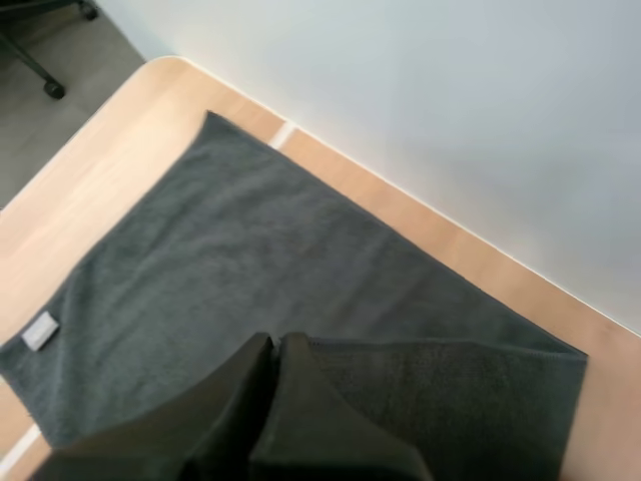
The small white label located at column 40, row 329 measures 0.036 m across.
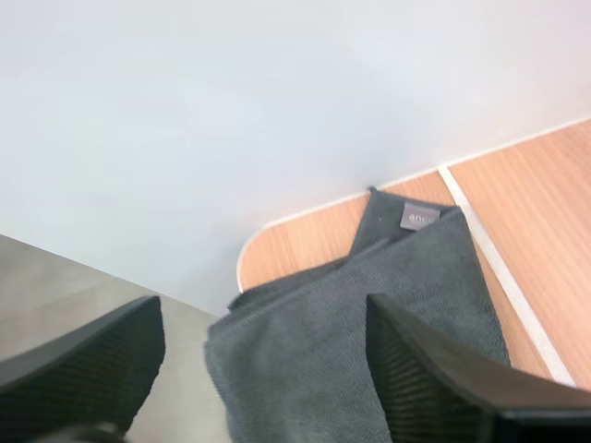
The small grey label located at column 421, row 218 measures 0.032 m across.
